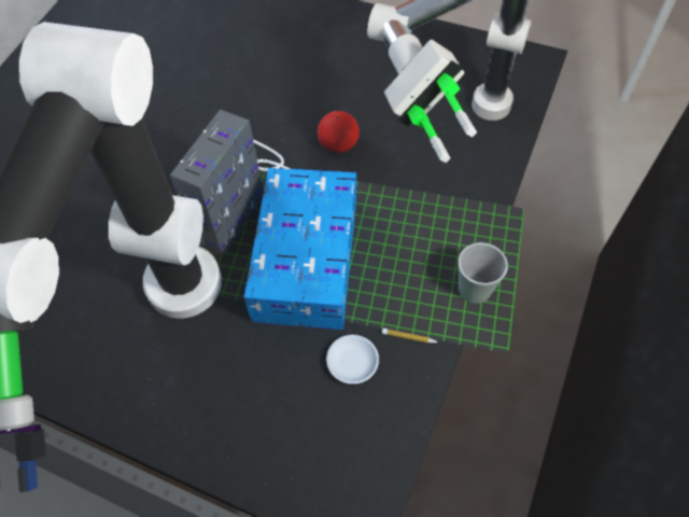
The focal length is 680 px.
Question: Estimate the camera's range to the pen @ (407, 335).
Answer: I'd estimate 112.9 centimetres.

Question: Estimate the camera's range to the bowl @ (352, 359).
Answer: I'd estimate 111.4 centimetres.

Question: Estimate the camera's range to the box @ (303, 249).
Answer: I'd estimate 111.7 centimetres.

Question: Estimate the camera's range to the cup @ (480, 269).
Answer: I'd estimate 117.1 centimetres.

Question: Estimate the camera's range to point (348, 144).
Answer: I'd estimate 129.4 centimetres.

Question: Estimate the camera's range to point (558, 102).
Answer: I'd estimate 230.5 centimetres.

